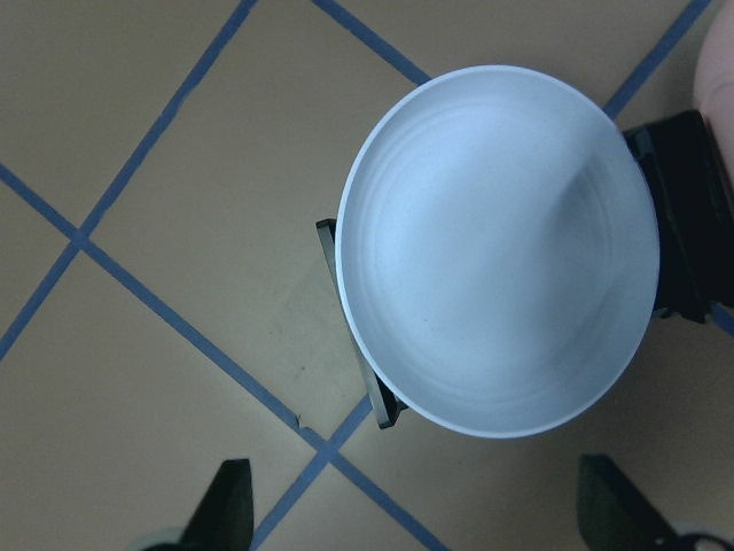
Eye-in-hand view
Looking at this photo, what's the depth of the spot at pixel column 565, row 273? 31.5 cm from the camera.
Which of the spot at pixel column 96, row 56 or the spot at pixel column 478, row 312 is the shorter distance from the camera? The spot at pixel column 478, row 312 is nearer the lens.
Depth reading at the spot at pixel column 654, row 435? It's 34.3 cm away.
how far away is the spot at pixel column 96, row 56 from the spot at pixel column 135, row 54 About 2.9 cm, straight-line.
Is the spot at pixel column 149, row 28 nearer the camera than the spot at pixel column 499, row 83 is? no
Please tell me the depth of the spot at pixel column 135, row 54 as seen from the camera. The depth is 36.7 cm.
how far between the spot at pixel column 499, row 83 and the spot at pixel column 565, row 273 11.6 cm
